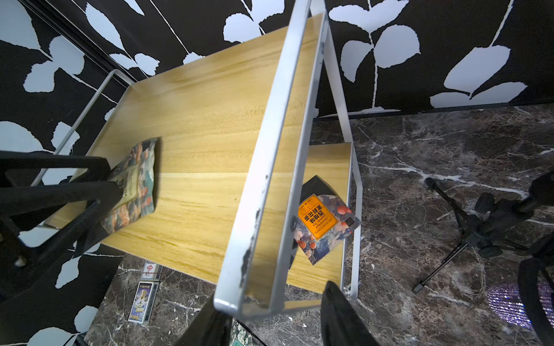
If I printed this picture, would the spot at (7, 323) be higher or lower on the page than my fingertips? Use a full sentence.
In the picture, the spot at (7, 323) appears lower than the fingertips.
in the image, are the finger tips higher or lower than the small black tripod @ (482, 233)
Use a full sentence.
The finger tips are lower in the image.
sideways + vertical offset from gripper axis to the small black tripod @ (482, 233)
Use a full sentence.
To line the gripper up with the small black tripod @ (482, 233) in its own frame, it should move 26.9 centimetres right and 8.5 centimetres down.
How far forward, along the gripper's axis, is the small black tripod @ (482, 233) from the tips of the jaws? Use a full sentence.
The remaining forward travel before the fingers are even with the small black tripod @ (482, 233) is 13.5 centimetres.
